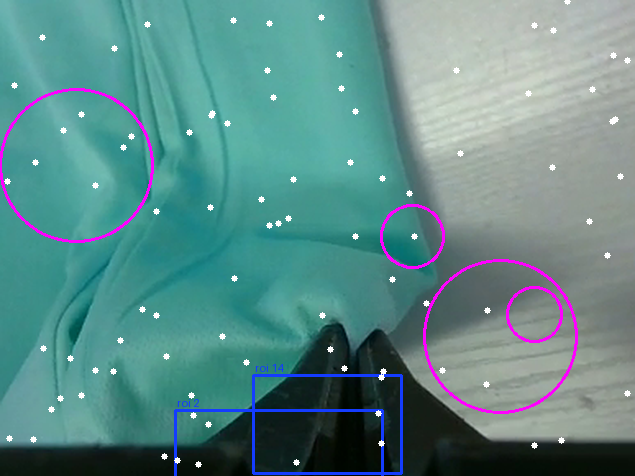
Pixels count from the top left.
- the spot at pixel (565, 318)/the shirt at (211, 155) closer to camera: spot at pixel (565, 318)
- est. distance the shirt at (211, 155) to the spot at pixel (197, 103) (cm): 1.8
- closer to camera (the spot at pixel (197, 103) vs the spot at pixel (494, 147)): spot at pixel (494, 147)
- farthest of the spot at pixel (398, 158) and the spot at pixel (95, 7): spot at pixel (95, 7)
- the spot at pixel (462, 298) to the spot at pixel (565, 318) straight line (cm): 3.3
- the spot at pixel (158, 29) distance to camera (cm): 23.5
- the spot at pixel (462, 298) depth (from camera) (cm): 20.8
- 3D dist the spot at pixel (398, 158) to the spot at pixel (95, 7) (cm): 14.0
